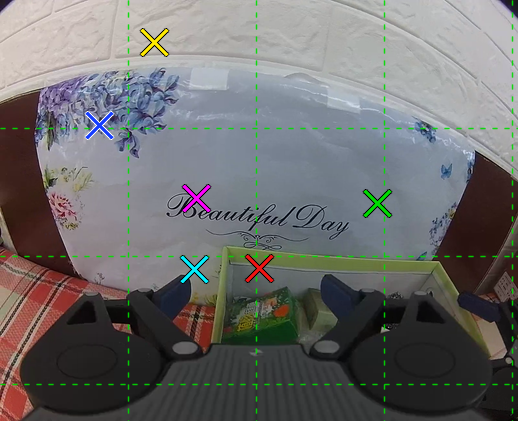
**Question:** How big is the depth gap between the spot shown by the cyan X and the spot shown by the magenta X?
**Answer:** 1.9 in

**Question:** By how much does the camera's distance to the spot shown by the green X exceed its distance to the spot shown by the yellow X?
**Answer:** 2.3 in

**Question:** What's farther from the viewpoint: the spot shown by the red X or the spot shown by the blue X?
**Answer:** The spot shown by the red X

